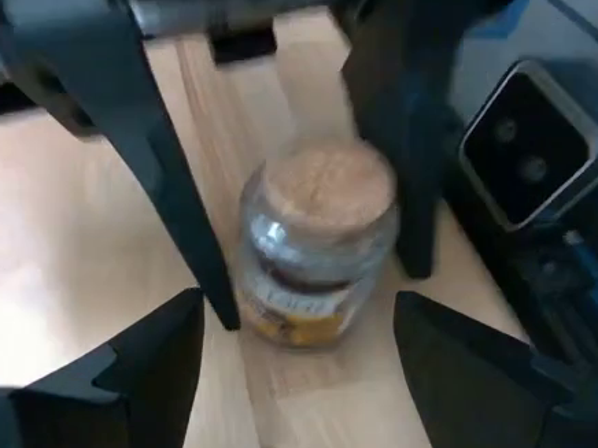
Prompt: What's the distance from my viewpoint to point column 115, row 241?
Response: about 157mm

Prompt: depth from camera for point column 14, row 228
Response: about 155mm

Prompt: Please report how much more distance separates the camera from point column 539, row 89 than from point column 368, row 70.
Response: about 25mm

Prompt: So how far away from us is point column 597, row 365 in this picture?
Response: about 145mm

Prompt: So how far away from us is point column 202, row 418 in this picture?
Response: about 125mm

Prompt: In this picture, how far from the camera is point column 292, row 434?
Response: about 127mm

Prompt: I want to know how far point column 597, row 365 is from point column 368, row 70.
Response: about 114mm

Prompt: What's the length of the vector from point column 539, row 89 to point column 202, row 418?
Response: about 142mm

